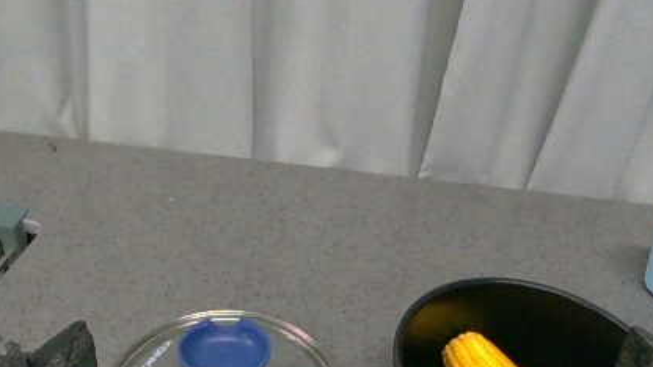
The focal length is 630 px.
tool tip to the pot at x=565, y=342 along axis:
260 millimetres.
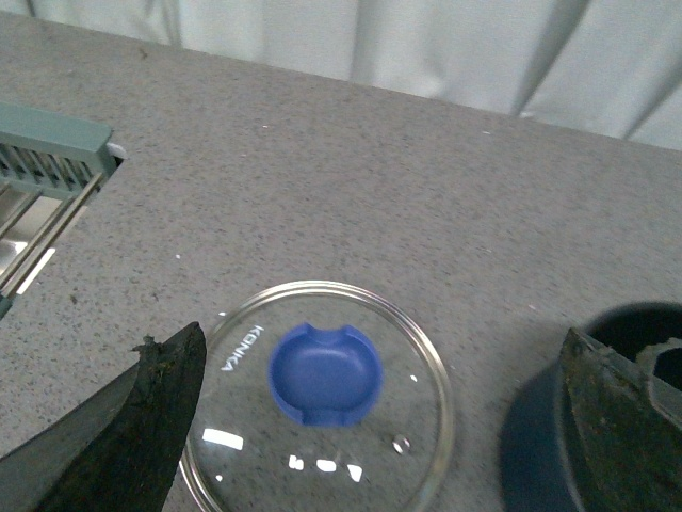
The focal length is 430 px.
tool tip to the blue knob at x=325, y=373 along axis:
91 millimetres.
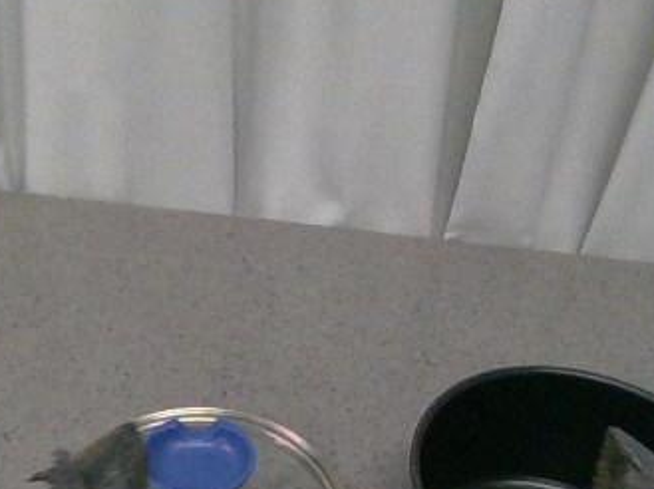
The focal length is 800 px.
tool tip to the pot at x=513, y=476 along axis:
279 millimetres.
